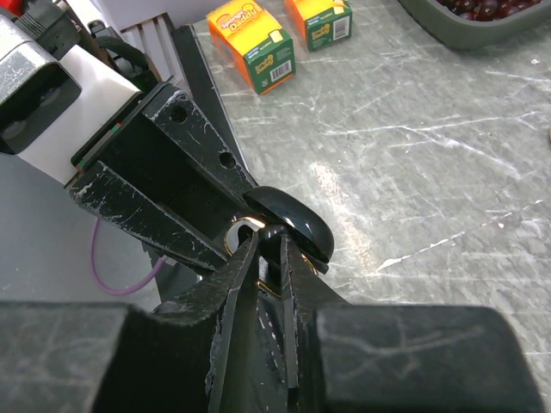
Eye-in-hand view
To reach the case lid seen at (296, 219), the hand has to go right.
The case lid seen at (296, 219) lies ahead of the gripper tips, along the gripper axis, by 1.0 cm.
